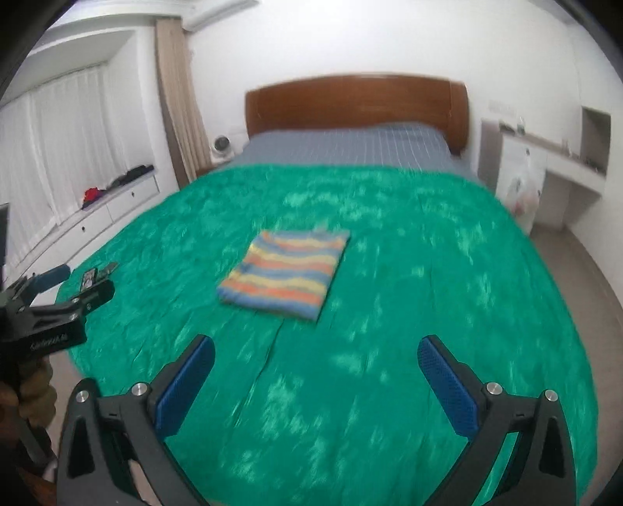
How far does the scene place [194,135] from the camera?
2015 mm

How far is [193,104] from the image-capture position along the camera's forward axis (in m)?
1.85

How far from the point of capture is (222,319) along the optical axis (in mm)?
376

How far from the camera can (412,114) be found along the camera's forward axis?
1380mm

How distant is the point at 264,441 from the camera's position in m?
0.22

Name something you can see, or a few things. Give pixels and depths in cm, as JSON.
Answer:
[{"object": "garment", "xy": [284, 280], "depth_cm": 41.2}]

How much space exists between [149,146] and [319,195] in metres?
2.15

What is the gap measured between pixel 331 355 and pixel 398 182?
0.74 metres

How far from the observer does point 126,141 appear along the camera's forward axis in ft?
5.56

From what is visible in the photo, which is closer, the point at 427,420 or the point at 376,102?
the point at 427,420

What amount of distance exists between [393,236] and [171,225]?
71.0 cm

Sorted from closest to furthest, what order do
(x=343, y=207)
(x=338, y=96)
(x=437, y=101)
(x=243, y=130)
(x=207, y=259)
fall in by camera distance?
(x=207, y=259) → (x=343, y=207) → (x=437, y=101) → (x=338, y=96) → (x=243, y=130)

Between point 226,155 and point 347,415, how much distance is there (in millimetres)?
2373

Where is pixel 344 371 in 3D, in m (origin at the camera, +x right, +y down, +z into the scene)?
(0.039, 0.135, 0.287)

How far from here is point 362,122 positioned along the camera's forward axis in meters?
1.53

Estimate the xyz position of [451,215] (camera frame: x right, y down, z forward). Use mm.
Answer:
(386, -146, 583)

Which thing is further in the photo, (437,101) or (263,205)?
(437,101)

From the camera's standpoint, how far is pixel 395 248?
48.9 centimetres
